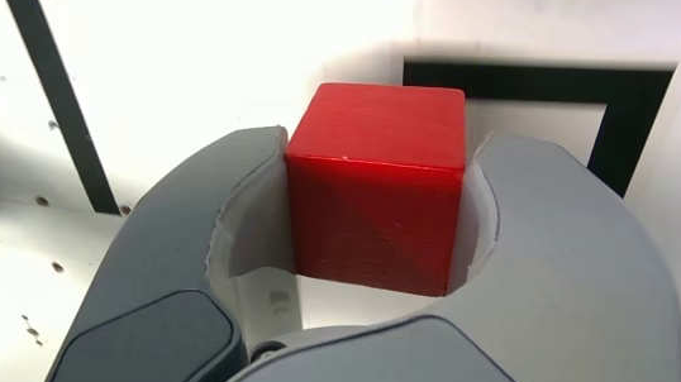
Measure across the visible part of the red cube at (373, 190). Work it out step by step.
Physical span ≈ 5.4 cm
Edge pixels: (368, 285), (379, 85)
Span in pixels = √((379 - 368)² + (285 - 85)²) = 200 px
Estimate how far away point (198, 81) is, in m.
0.24
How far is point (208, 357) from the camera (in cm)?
6.6
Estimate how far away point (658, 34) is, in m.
0.17
